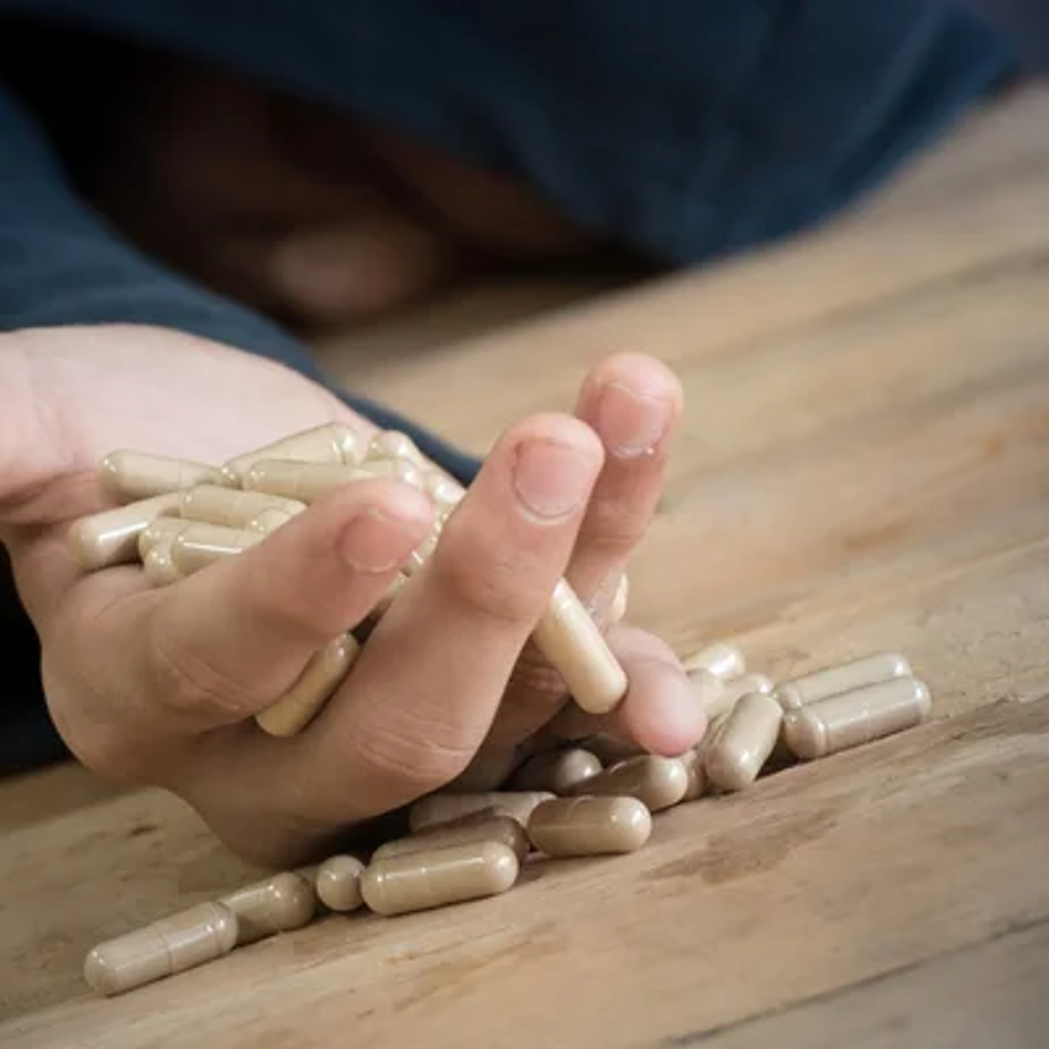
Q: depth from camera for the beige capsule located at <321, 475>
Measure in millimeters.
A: 349
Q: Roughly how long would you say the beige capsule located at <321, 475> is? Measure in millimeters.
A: 22
